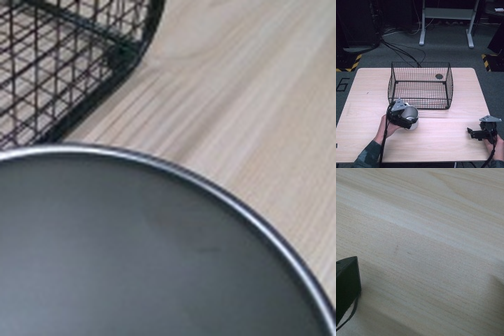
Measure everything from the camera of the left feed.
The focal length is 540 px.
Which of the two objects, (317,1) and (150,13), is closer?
(150,13)

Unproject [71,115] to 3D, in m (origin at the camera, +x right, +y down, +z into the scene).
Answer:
(-0.047, -0.025, 0.259)

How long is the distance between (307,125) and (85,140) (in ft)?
0.375

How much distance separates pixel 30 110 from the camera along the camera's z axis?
0.260m

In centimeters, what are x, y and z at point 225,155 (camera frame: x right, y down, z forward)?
(2.5, -0.6, 27.2)

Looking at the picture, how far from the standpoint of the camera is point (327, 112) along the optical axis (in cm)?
31.0

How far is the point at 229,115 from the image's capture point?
0.294 m

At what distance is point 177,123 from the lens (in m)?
0.282

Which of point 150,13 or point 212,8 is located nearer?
point 150,13

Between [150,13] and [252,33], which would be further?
[252,33]

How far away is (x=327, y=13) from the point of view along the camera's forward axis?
0.385 metres

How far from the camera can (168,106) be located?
0.290 m

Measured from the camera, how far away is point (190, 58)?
323mm

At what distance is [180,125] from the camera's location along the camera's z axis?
0.281 metres

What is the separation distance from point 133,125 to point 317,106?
10.1 centimetres

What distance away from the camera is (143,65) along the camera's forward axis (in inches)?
12.20

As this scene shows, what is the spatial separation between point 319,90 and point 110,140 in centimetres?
12.5

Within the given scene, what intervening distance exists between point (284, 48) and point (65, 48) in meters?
0.130

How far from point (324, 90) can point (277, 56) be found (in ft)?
0.117

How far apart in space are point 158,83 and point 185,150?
52 millimetres

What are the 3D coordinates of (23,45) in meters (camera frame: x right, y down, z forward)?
(-0.080, -0.069, 0.298)
